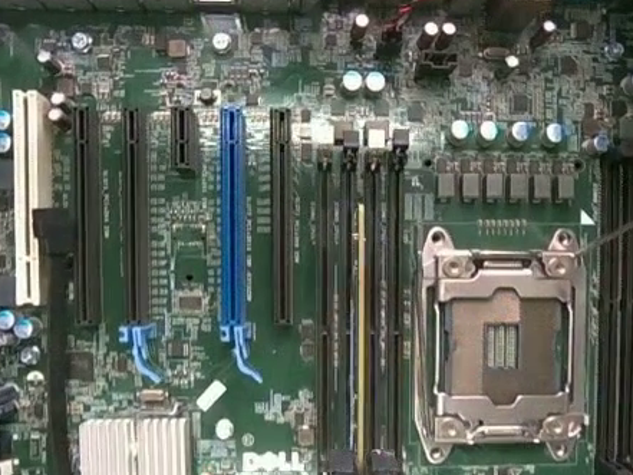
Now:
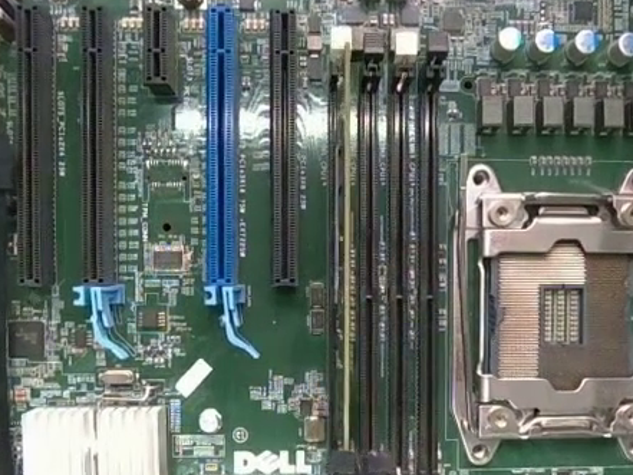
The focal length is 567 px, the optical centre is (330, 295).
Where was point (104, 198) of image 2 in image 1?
[140, 256]
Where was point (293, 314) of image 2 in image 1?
[289, 346]
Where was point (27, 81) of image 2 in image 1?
[81, 166]
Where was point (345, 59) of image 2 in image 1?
[329, 148]
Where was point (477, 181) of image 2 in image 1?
[435, 240]
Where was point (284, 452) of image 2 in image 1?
[282, 453]
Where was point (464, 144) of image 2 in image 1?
[424, 210]
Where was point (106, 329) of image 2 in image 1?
[144, 360]
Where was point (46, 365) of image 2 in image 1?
[95, 385]
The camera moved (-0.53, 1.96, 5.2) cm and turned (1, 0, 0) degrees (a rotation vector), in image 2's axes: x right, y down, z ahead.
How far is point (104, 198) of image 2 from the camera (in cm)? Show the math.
Same point in image 1: (140, 256)
Lens distortion: small
Without the rotation = (140, 256) rotated by (-1, 0, 0) degrees = (140, 266)
Disparity in y = 266 - 198 = 68 px
Pixels from centre = 266 - 295 = -29 px
Depth = (focal length * move down - pixels from centre * move ahead) / disparity = (567 * 1.96 - (-29) * 5.2) / 68 = (1111.32 - (-150.8)) / 68 = 1262.12 / 68 = 18.6 cm
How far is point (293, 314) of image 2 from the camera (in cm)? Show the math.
Same point in image 1: (289, 346)
Lens distortion: small
Without the rotation = (289, 346) rotated by (-1, 0, 0) degrees = (289, 356)
Disparity in y = 356 - 314 = 42 px
Pixels from centre = 356 - 295 = 61 px
Depth = (focal length * move down - pixels from centre * move ahead) / disparity = (567 * 1.96 - 61 * 5.2) / 42 = (1111.32 - 317.2) / 42 = 794.12 / 42 = 18.9 cm
